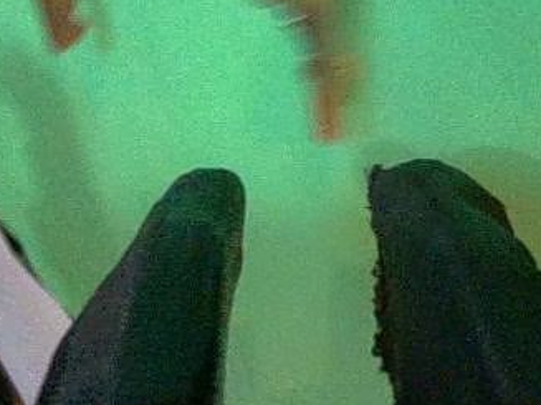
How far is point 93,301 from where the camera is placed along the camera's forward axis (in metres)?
0.075

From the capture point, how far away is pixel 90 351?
6.9cm

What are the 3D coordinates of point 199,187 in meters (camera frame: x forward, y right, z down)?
(0.094, -0.010, -0.002)

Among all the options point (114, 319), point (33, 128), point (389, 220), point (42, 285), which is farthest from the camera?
point (42, 285)

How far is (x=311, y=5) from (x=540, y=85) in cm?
4.0

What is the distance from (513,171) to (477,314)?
44 millimetres

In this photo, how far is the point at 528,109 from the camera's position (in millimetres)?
99

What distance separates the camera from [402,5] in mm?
104

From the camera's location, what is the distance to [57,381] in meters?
0.069

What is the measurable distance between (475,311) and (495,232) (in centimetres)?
1.5

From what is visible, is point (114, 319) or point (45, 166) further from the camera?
point (45, 166)

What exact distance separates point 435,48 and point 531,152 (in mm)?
22

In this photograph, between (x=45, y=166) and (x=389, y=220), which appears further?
(x=45, y=166)

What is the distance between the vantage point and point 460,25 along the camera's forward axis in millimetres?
99

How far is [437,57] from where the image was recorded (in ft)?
0.344

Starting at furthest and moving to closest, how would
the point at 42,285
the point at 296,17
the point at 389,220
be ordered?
the point at 42,285 → the point at 296,17 → the point at 389,220

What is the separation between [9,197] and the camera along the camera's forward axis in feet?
1.192

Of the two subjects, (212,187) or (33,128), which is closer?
(212,187)

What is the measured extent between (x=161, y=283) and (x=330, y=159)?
7.0 cm

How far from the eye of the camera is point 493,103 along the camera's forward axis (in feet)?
0.336

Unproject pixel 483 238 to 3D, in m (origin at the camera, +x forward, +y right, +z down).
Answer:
(0.078, 0.024, 0.004)

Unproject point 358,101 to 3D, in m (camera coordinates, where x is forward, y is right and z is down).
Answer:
(0.121, 0.016, -0.019)
